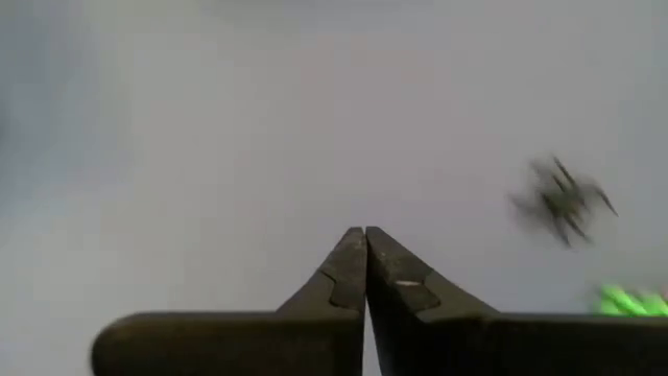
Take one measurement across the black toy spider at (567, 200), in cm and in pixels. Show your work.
Physical size ≈ 2.1 cm
Endpoints: (548, 212), (594, 184)
Size in the image = sqrt((594 - 548)^2 + (212 - 184)^2) = 54 px
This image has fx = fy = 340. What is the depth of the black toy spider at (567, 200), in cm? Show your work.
Depth = focal length * physical size / size in the image = 340 * 2.1 / 54 = 13.2 cm
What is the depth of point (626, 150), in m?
0.13
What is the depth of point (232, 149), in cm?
16.2
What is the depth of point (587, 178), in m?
0.14
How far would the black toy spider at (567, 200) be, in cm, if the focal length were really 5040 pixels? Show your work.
Depth = focal length * physical size / size in the image = 5040 * 2.1 / 54 = 196.0 cm
